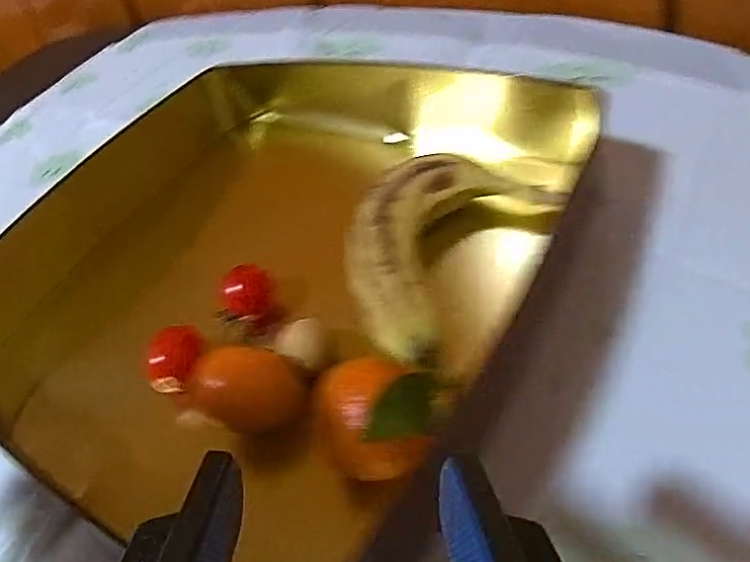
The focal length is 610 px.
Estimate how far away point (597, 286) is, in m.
0.255
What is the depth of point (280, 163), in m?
0.382
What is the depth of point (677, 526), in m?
0.175
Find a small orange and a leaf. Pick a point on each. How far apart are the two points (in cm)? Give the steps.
Small orange: at (350, 389), depth ≈ 19.5 cm
Leaf: at (404, 411), depth ≈ 18.9 cm
Difference across the image ≈ 1.8 cm
Depth difference = 19.5 - 18.9 = 0.6 cm
Distance = √(difference across the image² + depth difference²) = √(1.8² + 0.6²) = 1.9 cm
